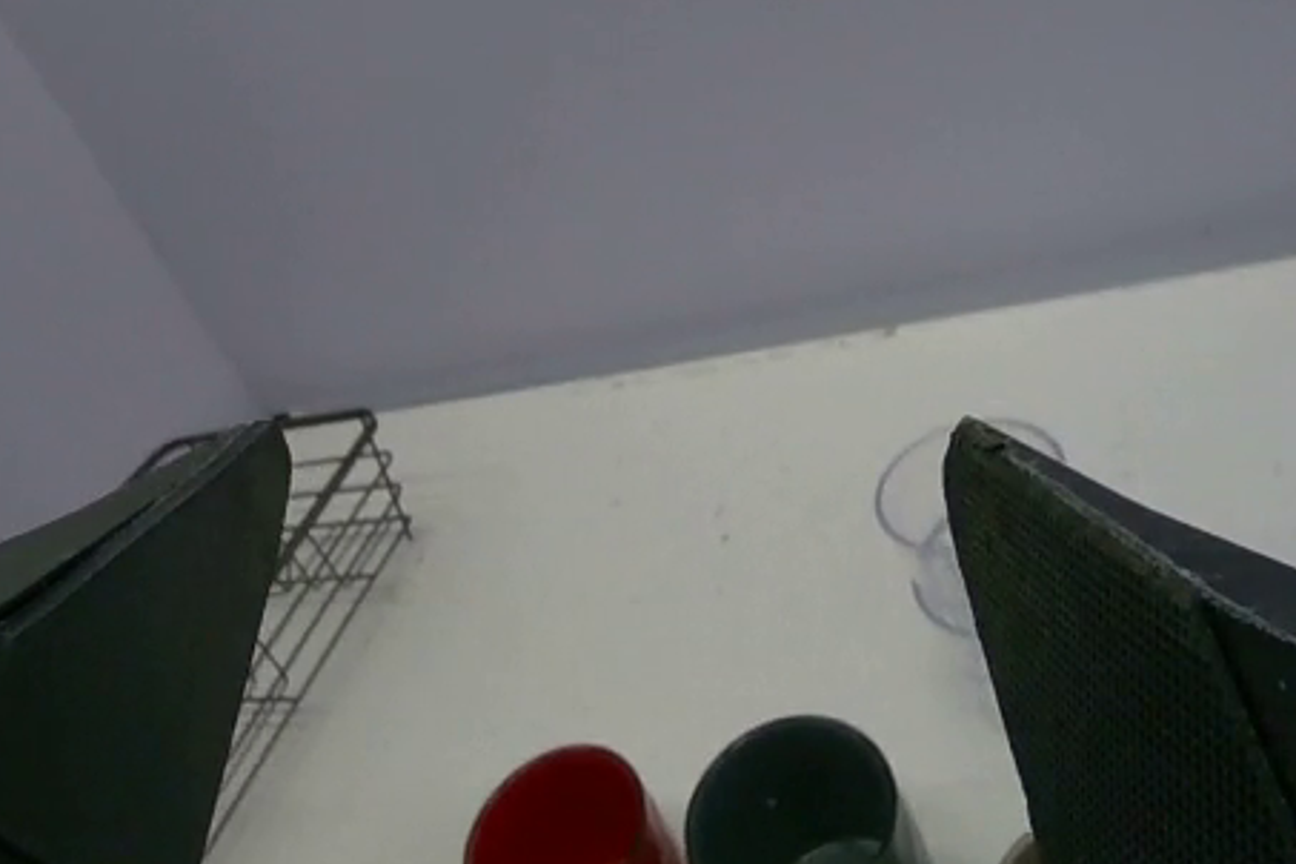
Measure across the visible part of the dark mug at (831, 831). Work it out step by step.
Real span ~ 9.1 cm
Endpoints: (688, 831), (916, 831)
Apparent span = 916 - 688 = 228 px
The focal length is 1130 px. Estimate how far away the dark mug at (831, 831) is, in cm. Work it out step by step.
Distance from the camera = focal length * real span / apparent span = 1130 * 9.1 / 228 = 45.1 cm
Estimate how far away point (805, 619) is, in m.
0.644
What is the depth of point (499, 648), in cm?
73.3
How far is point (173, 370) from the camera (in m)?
1.095
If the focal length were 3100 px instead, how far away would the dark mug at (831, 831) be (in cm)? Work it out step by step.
Distance from the camera = focal length * real span / apparent span = 3100 * 9.1 / 228 = 123.7 cm
